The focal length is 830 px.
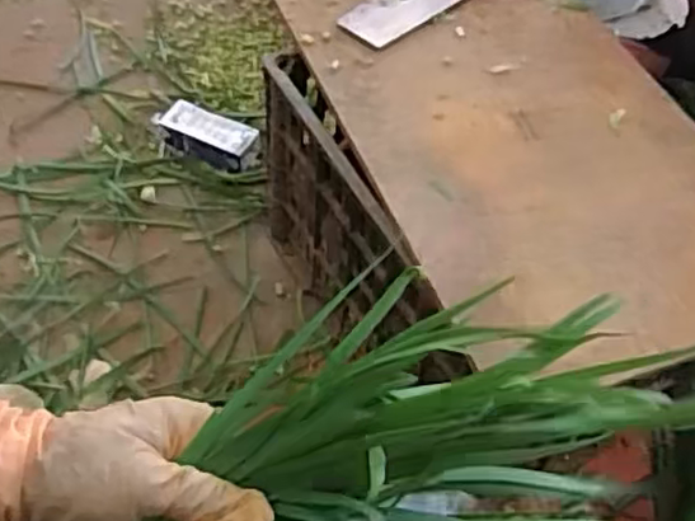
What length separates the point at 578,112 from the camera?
0.842 m

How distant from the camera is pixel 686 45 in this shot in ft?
4.158

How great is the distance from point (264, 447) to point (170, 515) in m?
0.048

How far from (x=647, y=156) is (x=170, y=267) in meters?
0.578

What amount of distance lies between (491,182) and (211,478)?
502 mm

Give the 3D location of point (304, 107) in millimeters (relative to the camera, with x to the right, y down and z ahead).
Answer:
(-45, -155, 862)

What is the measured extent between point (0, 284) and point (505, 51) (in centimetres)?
65.9

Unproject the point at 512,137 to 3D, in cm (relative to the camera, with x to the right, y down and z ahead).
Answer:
(16.1, -11.8, 81.8)

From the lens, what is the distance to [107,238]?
3.532 feet

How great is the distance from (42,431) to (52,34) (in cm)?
112.8

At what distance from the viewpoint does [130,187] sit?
1.125 m

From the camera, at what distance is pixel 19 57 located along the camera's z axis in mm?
1288

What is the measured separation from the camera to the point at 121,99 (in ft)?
4.051

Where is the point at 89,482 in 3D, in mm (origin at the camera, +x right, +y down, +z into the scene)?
(-102, 88, 325)

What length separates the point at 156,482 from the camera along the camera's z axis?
1.088 ft

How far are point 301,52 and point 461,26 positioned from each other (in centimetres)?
17.9

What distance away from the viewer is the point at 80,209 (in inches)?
43.64

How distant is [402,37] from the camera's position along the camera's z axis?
0.893m
